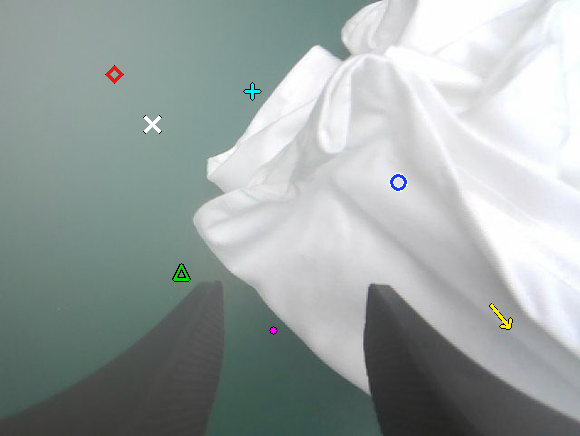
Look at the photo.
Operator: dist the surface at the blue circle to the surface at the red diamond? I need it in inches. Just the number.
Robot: 8.9
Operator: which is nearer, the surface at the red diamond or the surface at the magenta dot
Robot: surface at the magenta dot
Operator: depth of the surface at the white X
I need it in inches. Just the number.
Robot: 12.0
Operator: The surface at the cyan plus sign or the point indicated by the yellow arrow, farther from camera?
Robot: surface at the cyan plus sign
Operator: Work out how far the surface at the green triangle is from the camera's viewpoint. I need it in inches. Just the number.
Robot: 10.6
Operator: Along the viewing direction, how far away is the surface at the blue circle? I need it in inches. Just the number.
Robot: 8.7
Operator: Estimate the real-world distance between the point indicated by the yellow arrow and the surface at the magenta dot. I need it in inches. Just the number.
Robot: 4.5
